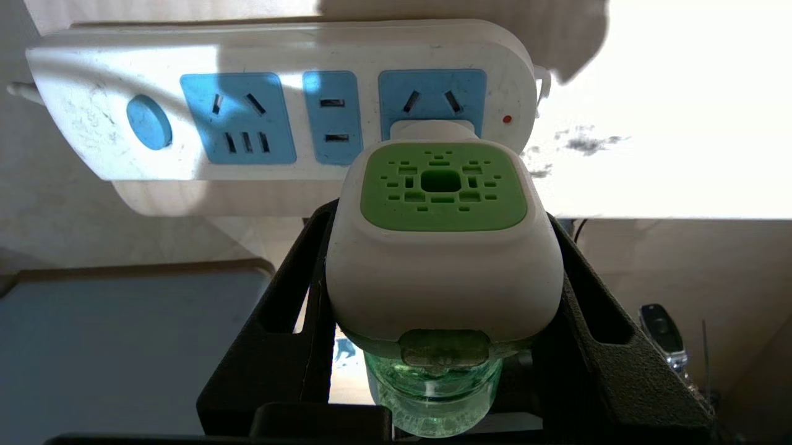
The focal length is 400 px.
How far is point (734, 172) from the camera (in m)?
0.20
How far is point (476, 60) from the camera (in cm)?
12.0
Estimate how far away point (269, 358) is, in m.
0.08
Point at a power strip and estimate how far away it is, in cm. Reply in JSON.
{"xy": [251, 102], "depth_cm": 13.1}
